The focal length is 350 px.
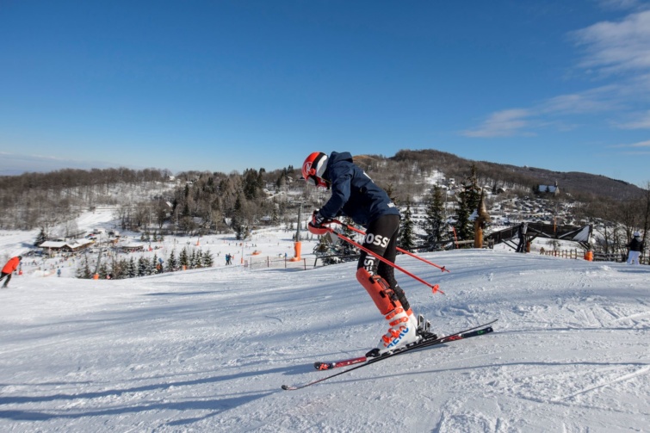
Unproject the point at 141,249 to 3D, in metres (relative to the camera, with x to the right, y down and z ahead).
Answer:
(-39.60, 7.06, 75.38)

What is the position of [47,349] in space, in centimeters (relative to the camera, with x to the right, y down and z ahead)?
(-455, 218, 573)

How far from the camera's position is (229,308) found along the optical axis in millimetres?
8055

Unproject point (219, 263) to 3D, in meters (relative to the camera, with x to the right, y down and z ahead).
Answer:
(-17.46, 7.87, 58.03)

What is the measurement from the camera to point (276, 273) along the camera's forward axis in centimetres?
1512

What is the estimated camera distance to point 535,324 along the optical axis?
13.2 ft

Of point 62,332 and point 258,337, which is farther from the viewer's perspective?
point 62,332

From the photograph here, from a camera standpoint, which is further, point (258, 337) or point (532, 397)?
point (258, 337)

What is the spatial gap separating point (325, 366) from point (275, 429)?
974 millimetres

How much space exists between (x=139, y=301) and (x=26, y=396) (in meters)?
6.51

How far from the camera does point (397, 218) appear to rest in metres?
3.83

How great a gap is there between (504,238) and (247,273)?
2037 cm

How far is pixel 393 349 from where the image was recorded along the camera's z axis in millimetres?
3475

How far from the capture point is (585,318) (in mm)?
4070

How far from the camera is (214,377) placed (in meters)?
3.79

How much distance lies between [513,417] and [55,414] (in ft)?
13.6

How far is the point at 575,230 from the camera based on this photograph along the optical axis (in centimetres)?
2433

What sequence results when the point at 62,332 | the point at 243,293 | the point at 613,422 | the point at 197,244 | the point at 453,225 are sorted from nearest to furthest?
the point at 613,422
the point at 62,332
the point at 243,293
the point at 453,225
the point at 197,244

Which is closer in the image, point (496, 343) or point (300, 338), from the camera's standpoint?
point (496, 343)

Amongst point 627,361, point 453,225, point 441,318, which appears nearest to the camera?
point 627,361

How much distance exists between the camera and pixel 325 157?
3822mm

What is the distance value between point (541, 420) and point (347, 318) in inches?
139

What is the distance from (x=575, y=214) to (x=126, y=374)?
82.3 meters
